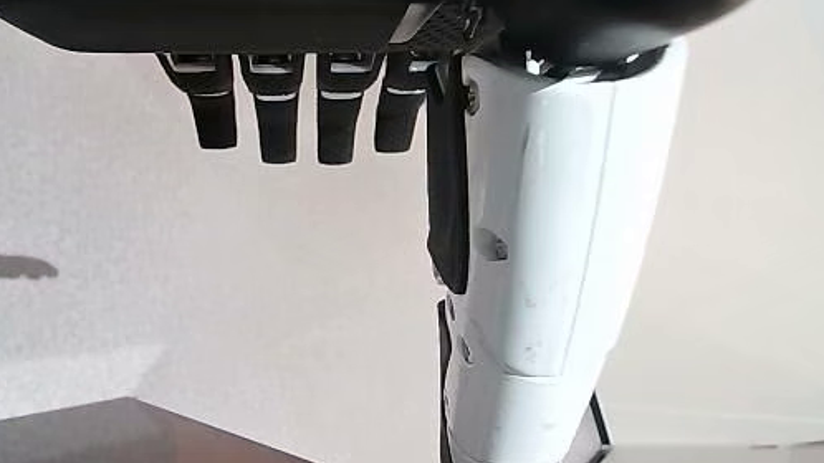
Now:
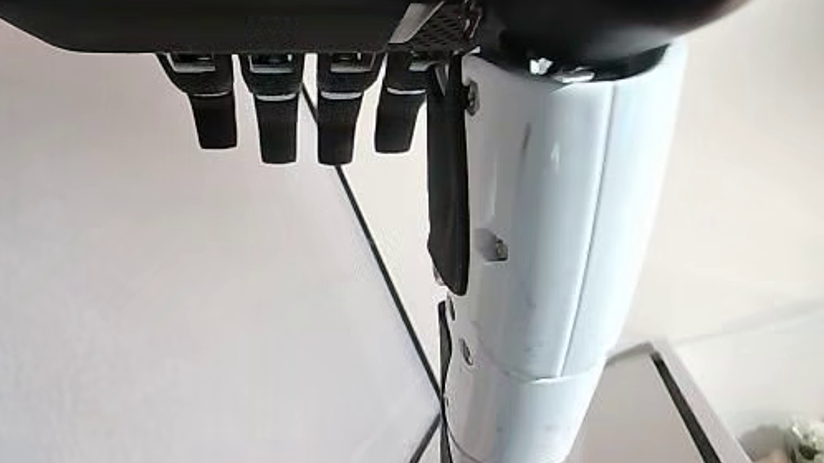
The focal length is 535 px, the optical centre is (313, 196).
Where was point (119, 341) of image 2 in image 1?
[301, 291]
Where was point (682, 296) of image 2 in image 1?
out of view
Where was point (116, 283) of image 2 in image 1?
[305, 237]
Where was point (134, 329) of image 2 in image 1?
[315, 283]
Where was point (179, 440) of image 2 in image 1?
[340, 398]
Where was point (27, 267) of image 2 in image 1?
[237, 205]
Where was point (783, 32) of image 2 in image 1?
out of view
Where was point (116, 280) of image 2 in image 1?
[305, 234]
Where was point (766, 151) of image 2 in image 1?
out of view
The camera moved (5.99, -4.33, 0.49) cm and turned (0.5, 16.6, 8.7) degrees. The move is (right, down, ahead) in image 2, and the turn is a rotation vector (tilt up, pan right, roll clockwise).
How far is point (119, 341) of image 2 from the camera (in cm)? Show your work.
In image 1: (301, 291)
Lens distortion: small
Corrected for the turn = (301, 291) rotated by (-0.5, -16.6, -8.7) degrees = (157, 313)
Shift in x = 157 − 119 = 38 px
Pixels from centre = 157 − 313 = -156 px
Depth = (focal length × move right − pixels from centre × move ahead) / shift = (535 × 5.99 − (-156) × 0.49) / 38 = (3204.65 − (-76.44)) / 38 = 3281.09 / 38 = 86.3 cm
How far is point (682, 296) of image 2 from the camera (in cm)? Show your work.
In image 1: out of view, so can't triangulate
Depth ≈ 168.7 cm
